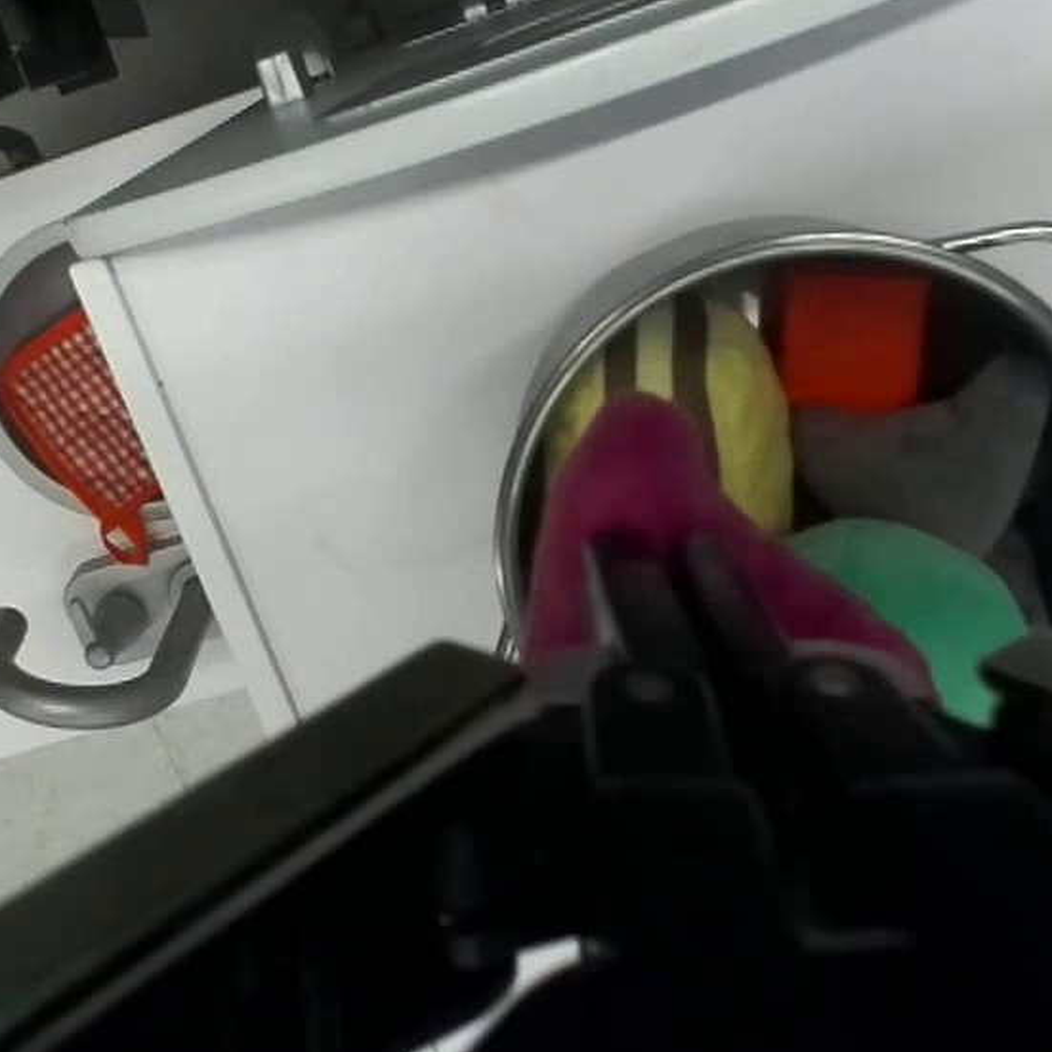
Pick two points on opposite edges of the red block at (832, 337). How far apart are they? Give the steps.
True size ≈ 3.1 cm
Edge pixels: (772, 334), (926, 342)
Size in the image = √((926 - 772)² + (342 - 334)²) = 154 px
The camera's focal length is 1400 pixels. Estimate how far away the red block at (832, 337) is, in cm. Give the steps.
Distance = focal length × true size / size in the image = 1400 × 3.1 / 154 = 28.2 cm
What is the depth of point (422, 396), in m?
0.323
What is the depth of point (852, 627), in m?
0.156
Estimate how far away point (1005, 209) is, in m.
0.301
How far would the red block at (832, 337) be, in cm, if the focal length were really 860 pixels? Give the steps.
Distance = focal length × true size / size in the image = 860 × 3.1 / 154 = 17.3 cm
